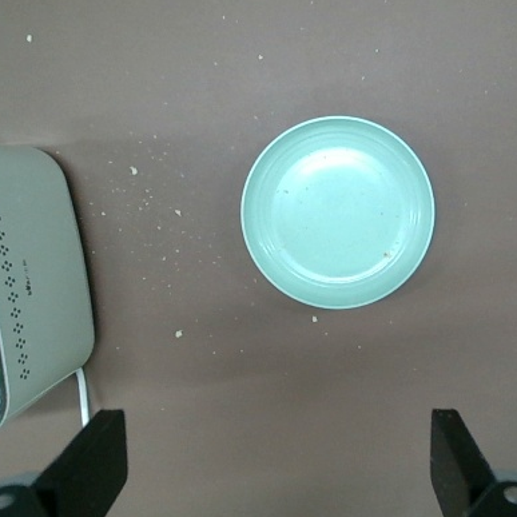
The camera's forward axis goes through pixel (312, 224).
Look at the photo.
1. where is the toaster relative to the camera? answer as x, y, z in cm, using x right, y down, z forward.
(-24.7, 3.6, 43.8)
